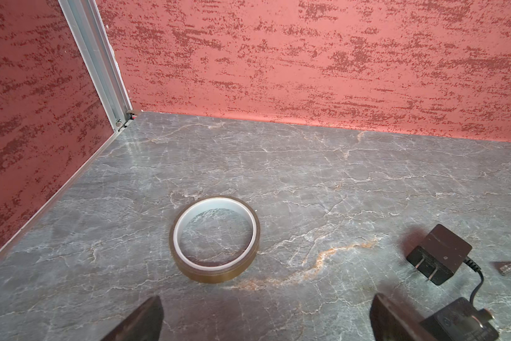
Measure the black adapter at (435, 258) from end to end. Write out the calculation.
Physical size ≈ 5.5 cm
Opposite edges: (422, 273), (457, 235)
Size in the image = √((457 − 422)² + (273 − 235)²) = 52 px
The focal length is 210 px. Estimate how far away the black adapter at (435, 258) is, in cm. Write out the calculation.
Distance = focal length × physical size / size in the image = 210 × 5.5 / 52 = 22.2 cm
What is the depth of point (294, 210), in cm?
26.7
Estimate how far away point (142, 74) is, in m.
0.398
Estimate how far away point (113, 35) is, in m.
0.359
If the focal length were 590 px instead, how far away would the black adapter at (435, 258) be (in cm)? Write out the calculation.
Distance = focal length × physical size / size in the image = 590 × 5.5 / 52 = 62.4 cm
